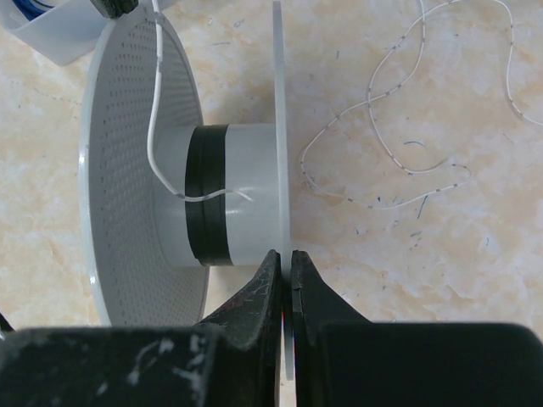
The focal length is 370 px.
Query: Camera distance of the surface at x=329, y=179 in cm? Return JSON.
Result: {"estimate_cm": 31.6}
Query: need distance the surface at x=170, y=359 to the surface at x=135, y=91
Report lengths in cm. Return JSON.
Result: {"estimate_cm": 14.8}
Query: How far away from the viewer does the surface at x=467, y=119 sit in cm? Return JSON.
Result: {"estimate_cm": 31.4}
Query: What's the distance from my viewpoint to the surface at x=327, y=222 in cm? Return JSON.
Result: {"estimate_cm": 31.4}
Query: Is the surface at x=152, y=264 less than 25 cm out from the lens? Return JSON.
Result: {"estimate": true}
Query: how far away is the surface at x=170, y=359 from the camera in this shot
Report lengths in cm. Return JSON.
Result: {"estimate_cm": 3.2}
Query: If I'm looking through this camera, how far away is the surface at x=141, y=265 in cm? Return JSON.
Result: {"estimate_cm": 15.9}
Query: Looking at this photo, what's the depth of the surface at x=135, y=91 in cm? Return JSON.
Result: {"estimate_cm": 15.8}
